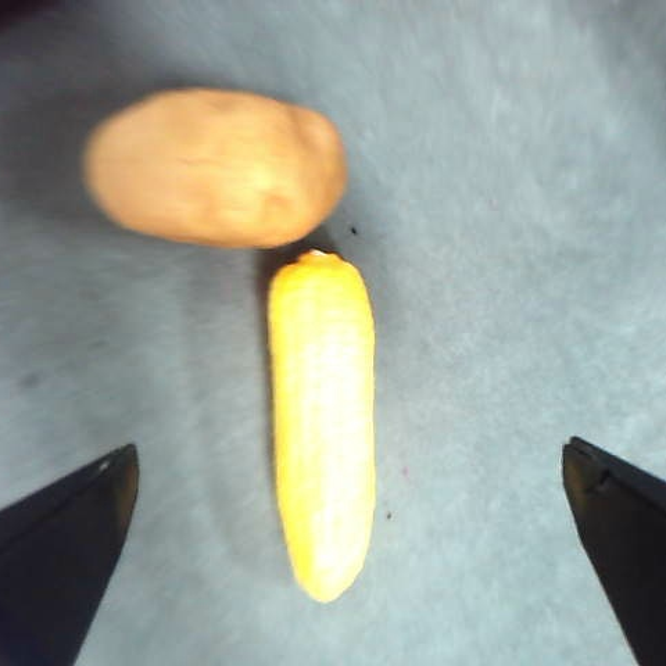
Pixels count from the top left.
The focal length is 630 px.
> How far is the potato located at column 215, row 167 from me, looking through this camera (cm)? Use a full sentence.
The z-distance from the camera to the potato located at column 215, row 167 is 22.0 cm.
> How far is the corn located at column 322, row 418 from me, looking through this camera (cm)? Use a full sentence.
The z-distance from the camera to the corn located at column 322, row 418 is 23.9 cm.
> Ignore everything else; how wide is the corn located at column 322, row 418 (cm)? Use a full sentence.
The corn located at column 322, row 418 has a width of 4.0 cm.
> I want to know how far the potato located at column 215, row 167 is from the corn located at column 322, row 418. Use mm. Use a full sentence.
The distance separating the potato located at column 215, row 167 and the corn located at column 322, row 418 is roughly 99 mm.
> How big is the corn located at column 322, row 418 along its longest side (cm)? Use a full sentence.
End to end, the corn located at column 322, row 418 spans about 13.8 cm.
